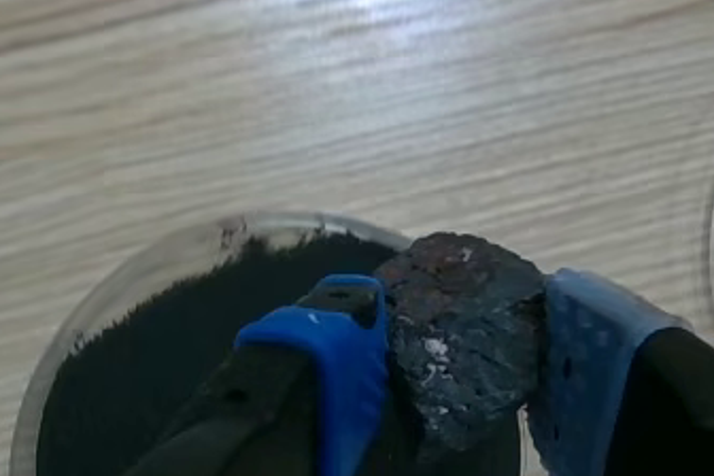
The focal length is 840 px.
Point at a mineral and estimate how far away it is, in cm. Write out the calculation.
Location: (462, 328)
Opposite edges: (441, 233), (500, 419)
Apparent size = √((500 − 441)² + (419 − 233)²) = 195 px
True size ≈ 3.4 cm
Depth = focal length × true size ÷ apparent size = 840 × 3.4 ÷ 195 = 14.6 cm
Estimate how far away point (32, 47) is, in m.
0.145
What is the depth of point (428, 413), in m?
0.135
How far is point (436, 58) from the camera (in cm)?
15.7
